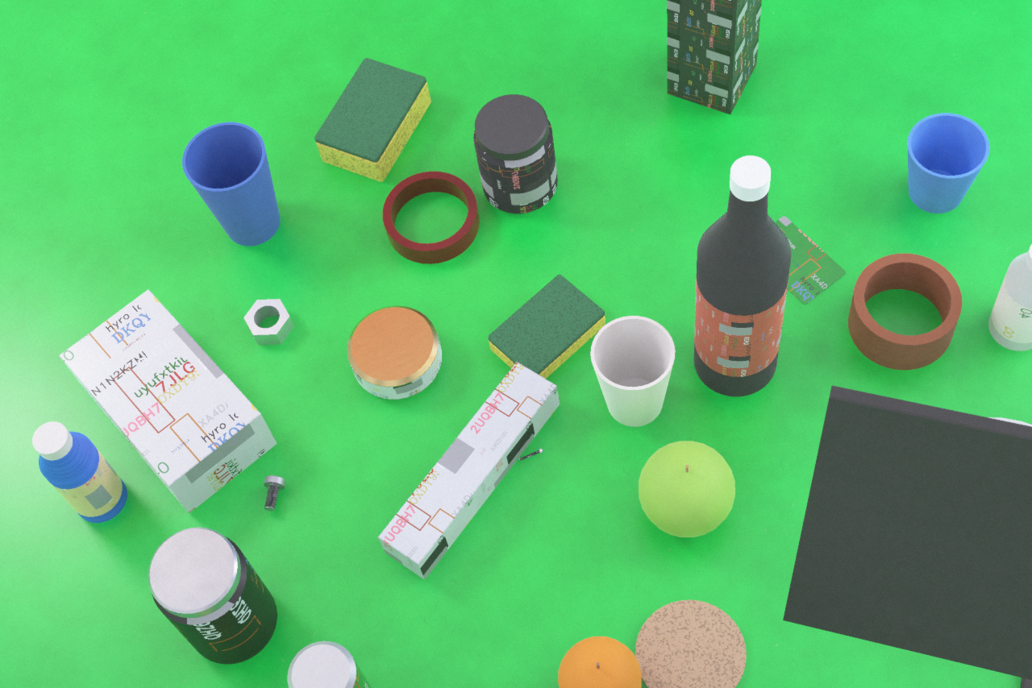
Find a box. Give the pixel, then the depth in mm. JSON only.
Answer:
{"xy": [469, 470], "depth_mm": 1323}

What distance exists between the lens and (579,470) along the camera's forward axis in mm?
1356

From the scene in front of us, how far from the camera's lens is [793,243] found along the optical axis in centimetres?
144.8

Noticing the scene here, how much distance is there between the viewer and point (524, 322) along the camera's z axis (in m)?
1.405

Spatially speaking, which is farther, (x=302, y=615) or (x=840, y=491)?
(x=302, y=615)

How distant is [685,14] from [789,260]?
323mm

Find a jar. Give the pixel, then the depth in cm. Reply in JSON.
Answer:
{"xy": [212, 595], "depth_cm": 118.8}

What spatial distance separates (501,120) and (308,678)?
21.89 inches

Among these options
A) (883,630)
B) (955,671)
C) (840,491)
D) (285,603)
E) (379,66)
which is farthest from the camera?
(379,66)

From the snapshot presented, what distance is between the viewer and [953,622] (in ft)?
3.430

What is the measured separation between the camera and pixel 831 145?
1.499 m

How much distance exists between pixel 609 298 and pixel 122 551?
0.504m

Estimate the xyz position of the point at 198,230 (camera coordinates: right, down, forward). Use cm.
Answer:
(-31.8, -11.4, 151.8)

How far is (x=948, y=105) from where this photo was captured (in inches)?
59.41

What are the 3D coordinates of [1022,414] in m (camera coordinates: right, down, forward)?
(0.450, 0.063, 1.344)

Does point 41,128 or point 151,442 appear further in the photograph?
point 41,128

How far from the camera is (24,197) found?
1.557 metres

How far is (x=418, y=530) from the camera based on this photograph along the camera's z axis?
1300 millimetres

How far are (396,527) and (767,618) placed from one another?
32.5 cm
